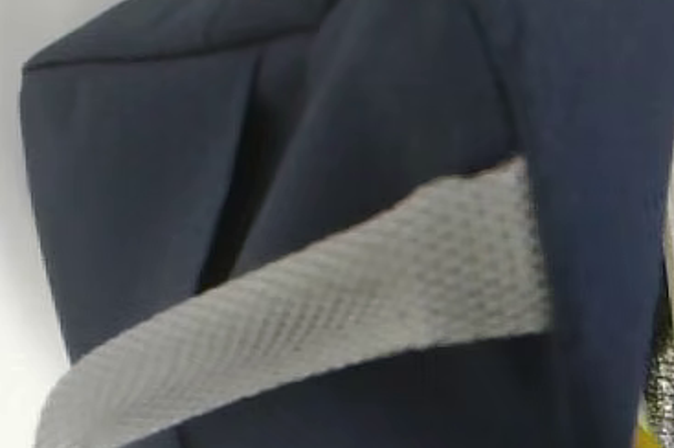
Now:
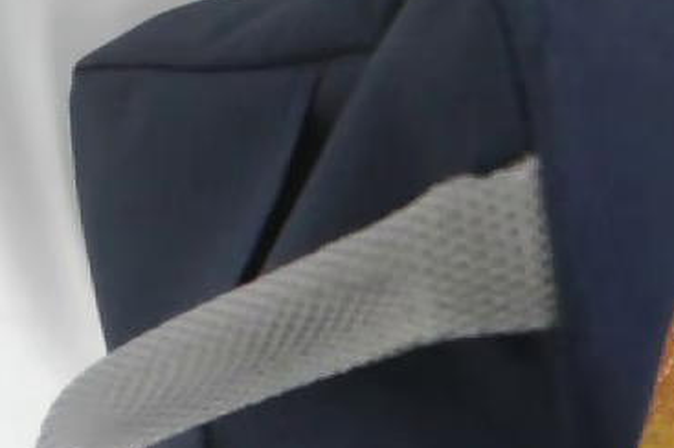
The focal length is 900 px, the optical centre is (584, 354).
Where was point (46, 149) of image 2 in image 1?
[4, 146]
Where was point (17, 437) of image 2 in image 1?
out of view
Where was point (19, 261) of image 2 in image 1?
out of view
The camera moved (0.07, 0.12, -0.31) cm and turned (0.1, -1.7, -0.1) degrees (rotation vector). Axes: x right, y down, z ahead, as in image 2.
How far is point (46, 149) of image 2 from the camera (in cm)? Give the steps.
Match in image 1: (4, 146)
Lens distortion: too large to triangulate
Depth ≈ 26.2 cm
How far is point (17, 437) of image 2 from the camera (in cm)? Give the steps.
Match in image 1: out of view, so can't triangulate
Depth ≈ 26.8 cm
